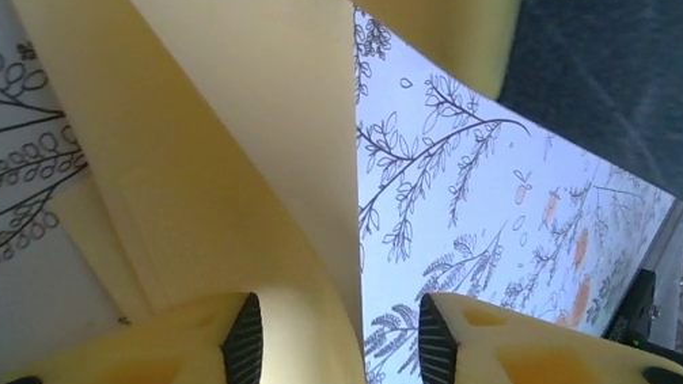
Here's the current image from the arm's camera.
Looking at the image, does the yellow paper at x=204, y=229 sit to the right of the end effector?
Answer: no
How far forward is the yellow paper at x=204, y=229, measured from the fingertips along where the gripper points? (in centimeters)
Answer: 0.7 centimeters
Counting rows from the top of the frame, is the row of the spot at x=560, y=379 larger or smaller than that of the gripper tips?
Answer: larger
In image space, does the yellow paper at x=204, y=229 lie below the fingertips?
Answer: no
